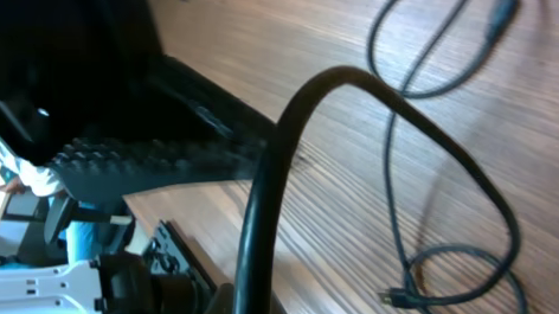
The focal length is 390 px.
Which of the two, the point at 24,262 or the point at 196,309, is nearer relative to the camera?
the point at 196,309

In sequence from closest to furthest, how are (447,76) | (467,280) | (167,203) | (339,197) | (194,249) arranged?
(467,280)
(447,76)
(339,197)
(194,249)
(167,203)

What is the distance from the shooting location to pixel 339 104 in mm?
446

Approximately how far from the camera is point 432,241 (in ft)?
1.15

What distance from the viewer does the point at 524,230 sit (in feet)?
1.01

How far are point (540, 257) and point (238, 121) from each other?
0.28m

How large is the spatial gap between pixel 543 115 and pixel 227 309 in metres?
0.33

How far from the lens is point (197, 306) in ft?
1.58

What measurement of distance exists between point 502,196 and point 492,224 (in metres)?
0.02

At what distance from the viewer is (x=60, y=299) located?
35.6 centimetres

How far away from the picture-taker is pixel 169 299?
0.46 m

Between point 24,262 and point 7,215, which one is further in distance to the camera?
point 24,262

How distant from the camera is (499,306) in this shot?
0.31 metres

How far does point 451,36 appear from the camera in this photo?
379 millimetres

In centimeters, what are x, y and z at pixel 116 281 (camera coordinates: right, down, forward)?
(-17.6, 13.5, 40.0)

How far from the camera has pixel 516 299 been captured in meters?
0.30

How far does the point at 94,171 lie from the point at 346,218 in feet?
1.06

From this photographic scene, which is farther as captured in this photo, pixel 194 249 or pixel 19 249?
pixel 19 249

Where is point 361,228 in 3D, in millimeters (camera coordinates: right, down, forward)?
(82, 72, 396)

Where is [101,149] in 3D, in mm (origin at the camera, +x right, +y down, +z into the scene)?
(-61, -2, 127)

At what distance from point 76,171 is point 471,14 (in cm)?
37.5

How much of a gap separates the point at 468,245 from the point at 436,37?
0.20 metres

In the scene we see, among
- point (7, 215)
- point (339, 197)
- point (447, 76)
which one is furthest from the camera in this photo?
point (7, 215)
